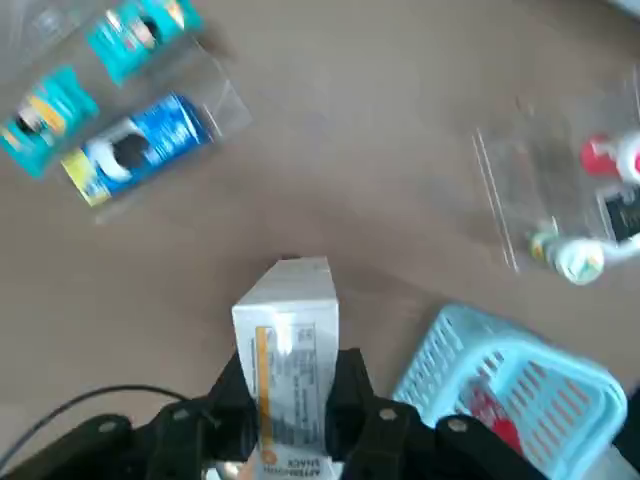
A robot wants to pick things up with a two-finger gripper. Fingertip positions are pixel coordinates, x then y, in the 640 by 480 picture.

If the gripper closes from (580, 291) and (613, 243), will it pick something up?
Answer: No

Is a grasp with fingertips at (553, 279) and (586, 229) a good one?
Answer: Yes

